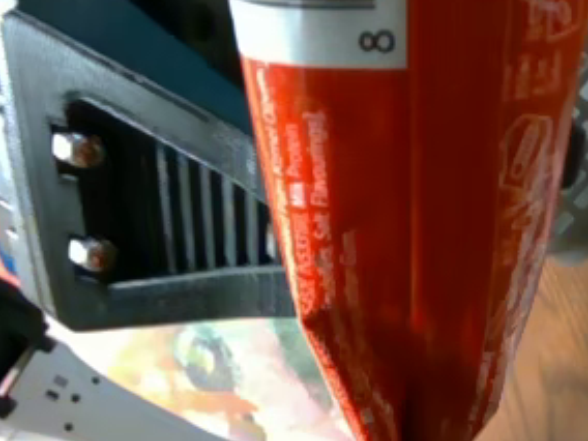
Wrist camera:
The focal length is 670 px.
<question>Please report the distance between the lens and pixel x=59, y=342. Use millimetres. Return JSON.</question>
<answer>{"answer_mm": 483}</answer>
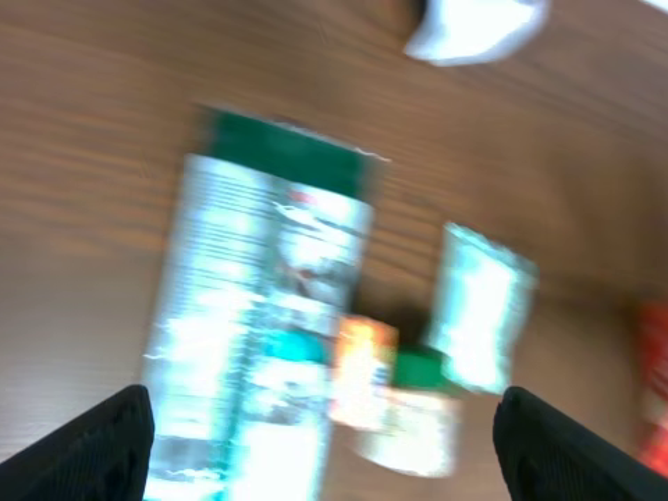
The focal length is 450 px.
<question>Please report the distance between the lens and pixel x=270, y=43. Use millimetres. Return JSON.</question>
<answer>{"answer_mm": 350}</answer>
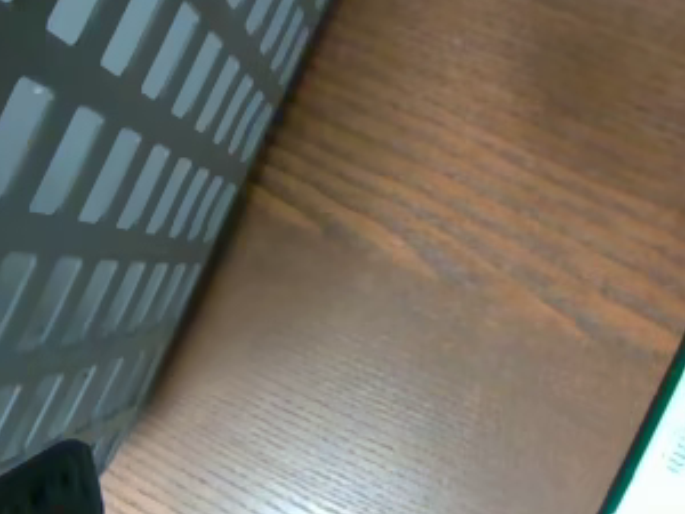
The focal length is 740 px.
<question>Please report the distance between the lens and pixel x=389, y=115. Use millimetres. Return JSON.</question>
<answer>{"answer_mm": 352}</answer>
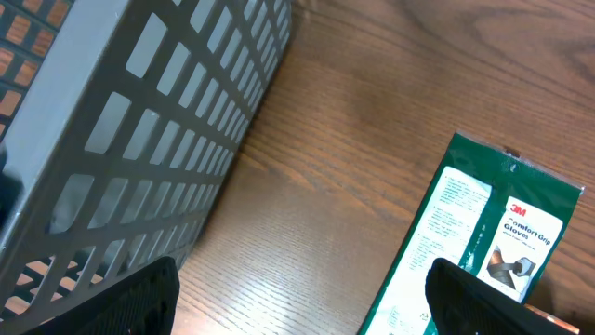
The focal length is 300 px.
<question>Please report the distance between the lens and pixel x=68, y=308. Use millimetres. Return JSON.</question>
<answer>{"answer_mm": 147}</answer>
